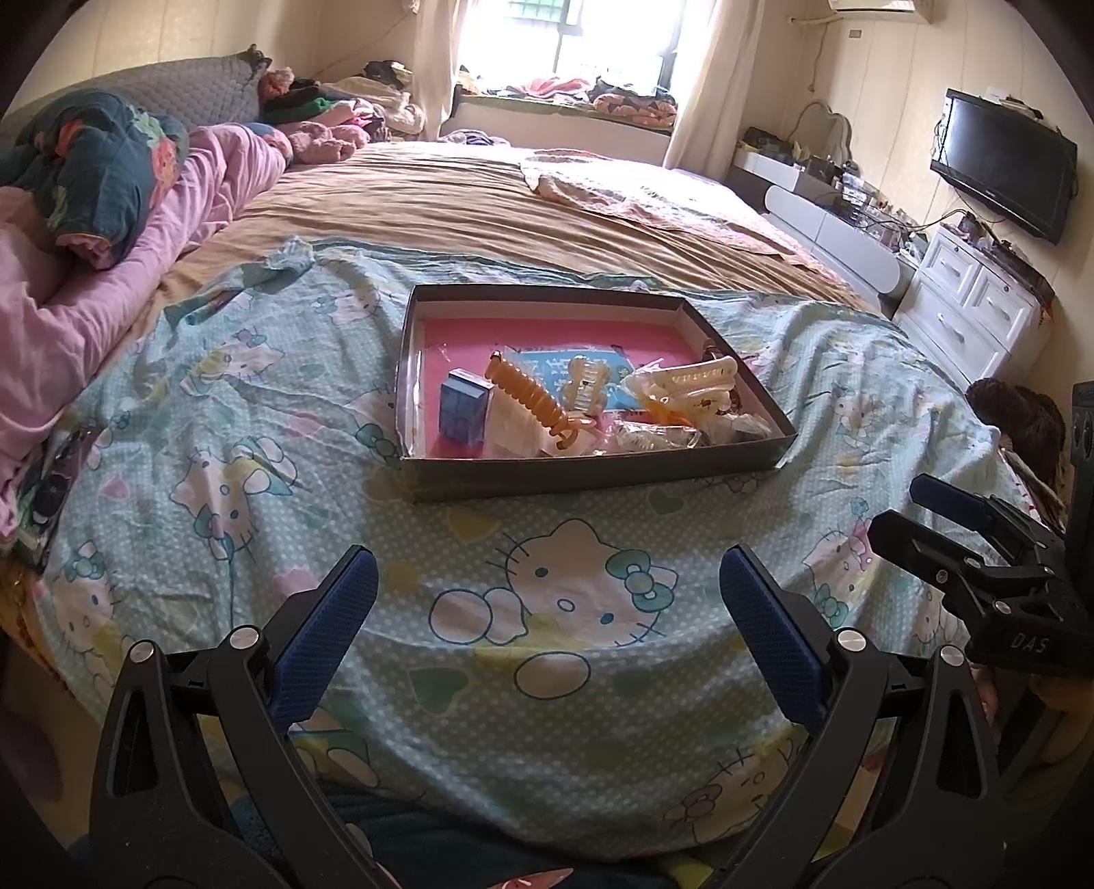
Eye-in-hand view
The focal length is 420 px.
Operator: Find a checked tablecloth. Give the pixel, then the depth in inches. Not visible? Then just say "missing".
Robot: missing
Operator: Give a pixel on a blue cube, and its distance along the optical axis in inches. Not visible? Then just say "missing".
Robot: <465, 407>, 11in
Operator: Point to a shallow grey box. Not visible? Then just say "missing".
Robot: <595, 472>
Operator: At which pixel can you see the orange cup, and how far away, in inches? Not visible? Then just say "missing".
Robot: missing
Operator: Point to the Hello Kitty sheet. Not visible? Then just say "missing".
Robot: <548, 602>
